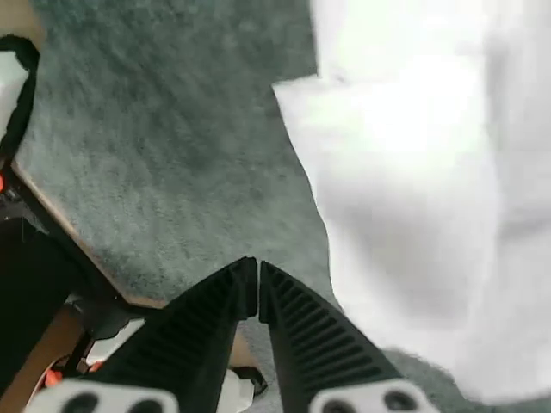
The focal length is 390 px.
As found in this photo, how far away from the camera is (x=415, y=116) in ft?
0.502

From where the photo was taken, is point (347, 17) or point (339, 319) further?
point (347, 17)

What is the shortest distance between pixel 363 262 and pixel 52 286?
0.161 m

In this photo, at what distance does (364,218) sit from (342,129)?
4.7 cm

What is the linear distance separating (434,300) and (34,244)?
0.209m

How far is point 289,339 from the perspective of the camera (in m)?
0.097

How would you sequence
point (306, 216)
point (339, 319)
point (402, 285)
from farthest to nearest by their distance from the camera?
point (402, 285) > point (306, 216) > point (339, 319)

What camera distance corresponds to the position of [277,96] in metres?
0.153

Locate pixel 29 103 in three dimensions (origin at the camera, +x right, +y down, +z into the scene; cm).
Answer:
(-10.5, -4.3, 16.1)

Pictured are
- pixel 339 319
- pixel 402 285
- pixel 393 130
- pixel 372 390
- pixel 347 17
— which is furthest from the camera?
pixel 402 285

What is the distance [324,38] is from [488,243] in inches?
4.82

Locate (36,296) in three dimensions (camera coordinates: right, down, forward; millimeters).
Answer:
(-121, 44, 190)

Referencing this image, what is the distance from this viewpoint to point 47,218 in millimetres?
197

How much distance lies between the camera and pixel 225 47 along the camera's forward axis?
144 millimetres

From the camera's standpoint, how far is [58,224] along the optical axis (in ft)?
0.659

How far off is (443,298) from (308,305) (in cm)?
13.0

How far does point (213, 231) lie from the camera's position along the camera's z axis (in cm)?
19.6

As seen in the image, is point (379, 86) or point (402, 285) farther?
point (402, 285)

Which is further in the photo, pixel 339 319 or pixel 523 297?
pixel 523 297

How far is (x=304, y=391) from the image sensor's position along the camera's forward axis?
0.263 feet

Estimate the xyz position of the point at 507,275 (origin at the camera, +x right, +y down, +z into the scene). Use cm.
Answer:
(11.2, 3.5, 19.6)

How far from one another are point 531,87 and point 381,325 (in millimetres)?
146

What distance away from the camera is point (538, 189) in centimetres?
16.6
